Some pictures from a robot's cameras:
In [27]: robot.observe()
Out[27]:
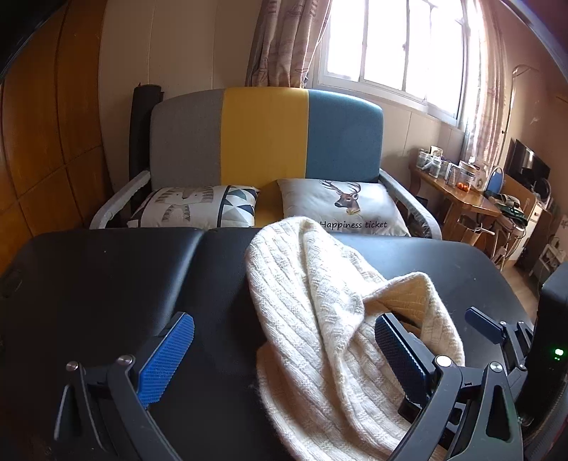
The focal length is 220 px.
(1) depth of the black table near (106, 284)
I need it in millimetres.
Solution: 343 mm
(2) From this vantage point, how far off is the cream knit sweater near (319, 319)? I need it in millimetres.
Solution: 276 mm
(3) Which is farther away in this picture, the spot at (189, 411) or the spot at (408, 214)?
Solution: the spot at (408, 214)
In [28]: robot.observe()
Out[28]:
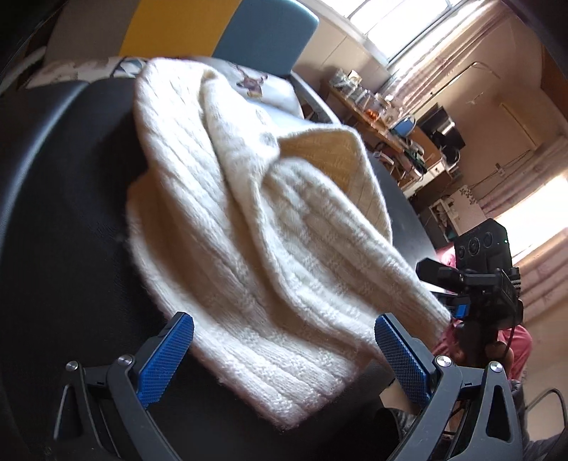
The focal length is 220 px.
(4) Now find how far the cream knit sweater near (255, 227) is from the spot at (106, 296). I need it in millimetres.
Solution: 125 mm
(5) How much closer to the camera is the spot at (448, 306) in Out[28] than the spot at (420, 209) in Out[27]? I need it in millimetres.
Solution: 493 mm
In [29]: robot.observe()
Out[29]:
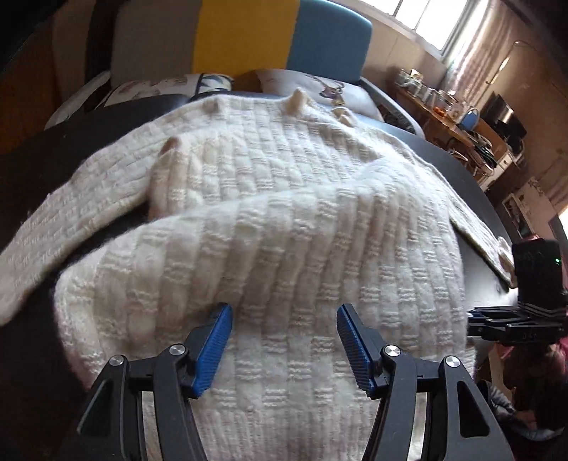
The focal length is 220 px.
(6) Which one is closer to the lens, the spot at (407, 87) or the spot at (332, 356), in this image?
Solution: the spot at (332, 356)
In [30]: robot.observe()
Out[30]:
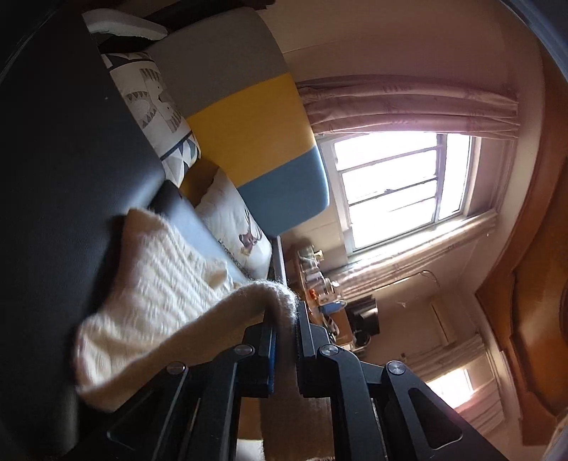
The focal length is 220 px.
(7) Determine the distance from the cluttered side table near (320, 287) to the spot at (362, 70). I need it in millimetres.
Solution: 1458 mm
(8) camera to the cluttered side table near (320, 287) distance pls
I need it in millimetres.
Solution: 1591 mm
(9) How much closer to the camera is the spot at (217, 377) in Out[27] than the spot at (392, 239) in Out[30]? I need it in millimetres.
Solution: 1637 mm
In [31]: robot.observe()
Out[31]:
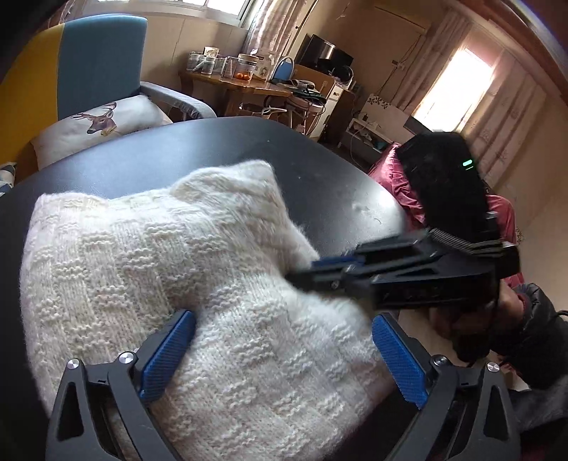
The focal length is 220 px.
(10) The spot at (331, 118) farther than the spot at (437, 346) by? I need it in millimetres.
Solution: 2058 mm
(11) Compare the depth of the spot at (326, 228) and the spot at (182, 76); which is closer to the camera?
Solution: the spot at (326, 228)
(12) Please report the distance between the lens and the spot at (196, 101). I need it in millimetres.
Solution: 541 mm
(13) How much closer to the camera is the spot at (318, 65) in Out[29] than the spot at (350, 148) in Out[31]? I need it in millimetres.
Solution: 1622 mm
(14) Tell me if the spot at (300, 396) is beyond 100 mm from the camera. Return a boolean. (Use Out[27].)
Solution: true
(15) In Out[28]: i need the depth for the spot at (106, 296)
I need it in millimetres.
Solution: 118 mm
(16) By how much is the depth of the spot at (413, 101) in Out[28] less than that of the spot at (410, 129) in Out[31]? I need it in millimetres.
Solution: 852 mm
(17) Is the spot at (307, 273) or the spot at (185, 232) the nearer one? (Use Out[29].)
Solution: the spot at (185, 232)
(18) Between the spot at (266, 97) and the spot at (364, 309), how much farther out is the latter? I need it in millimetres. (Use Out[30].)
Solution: 1868 mm
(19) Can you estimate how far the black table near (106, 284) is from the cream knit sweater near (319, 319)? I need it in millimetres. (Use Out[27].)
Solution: 427 mm
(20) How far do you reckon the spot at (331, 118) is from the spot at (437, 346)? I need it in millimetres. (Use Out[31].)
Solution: 2661 mm
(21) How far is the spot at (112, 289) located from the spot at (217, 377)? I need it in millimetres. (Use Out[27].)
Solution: 290 mm
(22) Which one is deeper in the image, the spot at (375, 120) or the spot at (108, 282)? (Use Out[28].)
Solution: the spot at (375, 120)
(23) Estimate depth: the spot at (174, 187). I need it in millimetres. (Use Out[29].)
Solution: 151 mm
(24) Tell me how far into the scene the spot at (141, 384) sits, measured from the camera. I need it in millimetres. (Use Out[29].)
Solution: 54 mm
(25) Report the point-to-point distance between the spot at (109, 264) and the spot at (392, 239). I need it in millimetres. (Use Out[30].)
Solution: 2085 mm
